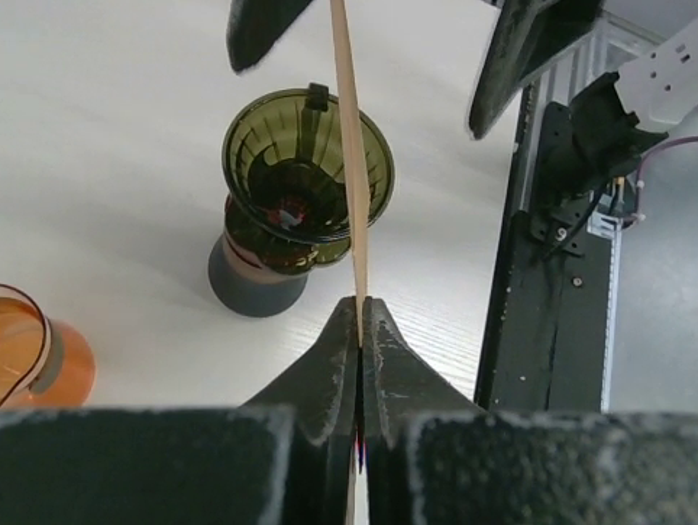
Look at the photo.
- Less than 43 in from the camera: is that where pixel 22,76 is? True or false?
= true
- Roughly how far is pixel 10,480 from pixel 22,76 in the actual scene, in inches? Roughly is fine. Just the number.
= 24
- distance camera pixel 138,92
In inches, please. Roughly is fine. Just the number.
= 22
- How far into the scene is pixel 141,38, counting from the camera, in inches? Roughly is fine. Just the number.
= 23
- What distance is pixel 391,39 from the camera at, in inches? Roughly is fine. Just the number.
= 27
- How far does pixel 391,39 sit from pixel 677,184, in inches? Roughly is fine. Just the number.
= 16
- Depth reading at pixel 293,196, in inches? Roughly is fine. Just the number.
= 17
